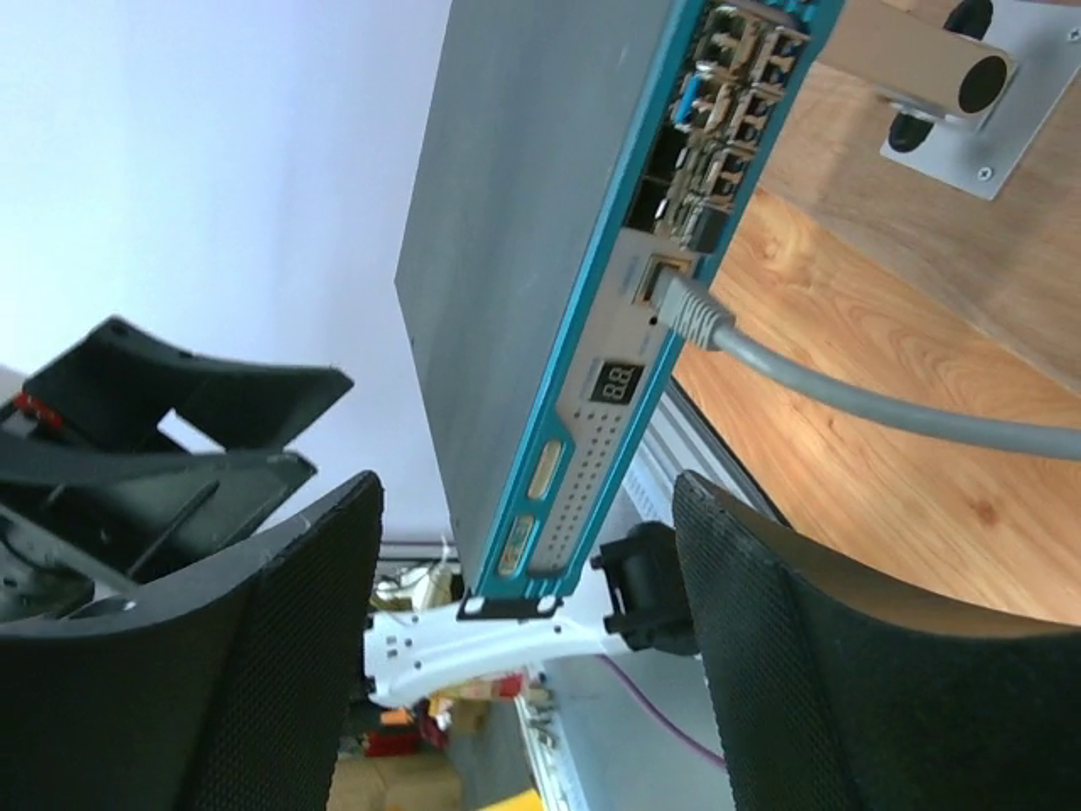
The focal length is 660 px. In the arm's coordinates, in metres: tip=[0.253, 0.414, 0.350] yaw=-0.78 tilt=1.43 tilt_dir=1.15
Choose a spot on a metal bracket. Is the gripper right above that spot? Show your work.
Metal bracket: pixel (970, 159)
Going straight down, the gripper lands at: (617, 498)
Gap right in the picture ≈ -0.068 m (measured parallel to the ground, though from here the point appears right of the landing spot)
Gap up in the picture ≈ 0.239 m
Picture right, in the arm's axes = (cos(yaw), sin(yaw)) = (cos(-0.78), sin(-0.78)) = (0.711, -0.703)
Picture up, in the arm's axes = (-sin(yaw), cos(yaw)) = (0.703, 0.711)
Move = gap right × picture right + gap up × picture up = -0.068 × (0.711, -0.703) + 0.239 × (0.703, 0.711) = (0.120, 0.218) m
New position = tip + move = (0.253, 0.414) + (0.120, 0.218) = (0.373, 0.632) m
Distance to move = √(0.120² + 0.218²) = 0.249 m
Lined up (within 0.02 m)? 0.249 ≥ 0.02, so no
